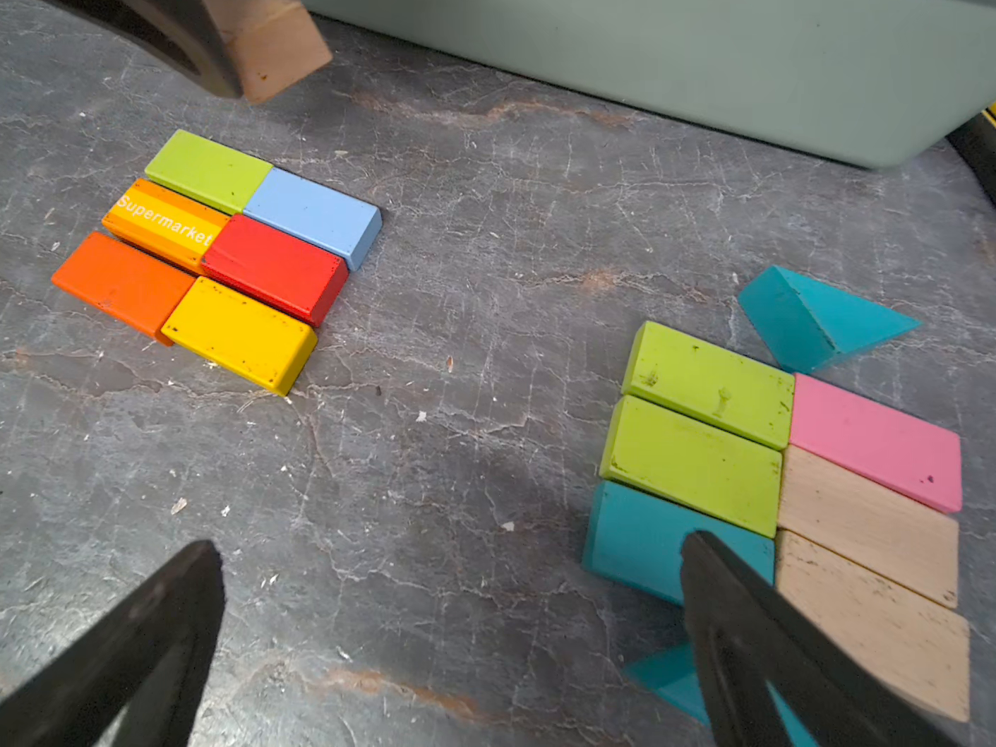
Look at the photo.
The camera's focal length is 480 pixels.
What width must the gripper clear to close on the pink bar at <874, 442>? Reply in plain English.
=> I'd estimate 2.9 cm.
how far the teal prism at <640, 537> from the pink bar at <874, 442>
Reply in plain English.
=> Close to 9.9 cm.
